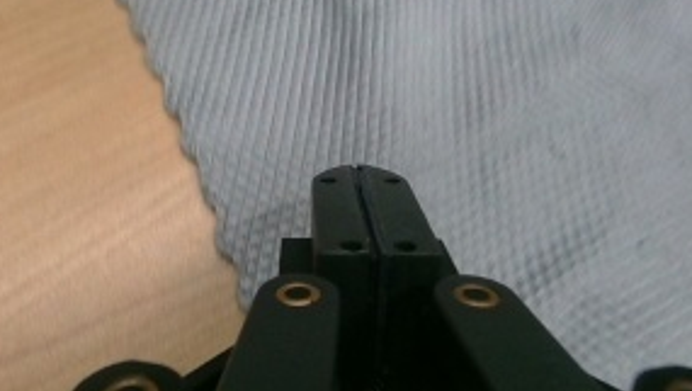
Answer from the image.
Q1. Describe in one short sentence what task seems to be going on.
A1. The robot seems to be about to handle a grey cloth, perhaps to grasp or fold it.

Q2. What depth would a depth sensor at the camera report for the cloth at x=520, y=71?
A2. 145 mm

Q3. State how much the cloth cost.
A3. Can't tell from the photo

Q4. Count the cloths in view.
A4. One

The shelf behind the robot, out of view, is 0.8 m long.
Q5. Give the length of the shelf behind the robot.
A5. 0.8 m

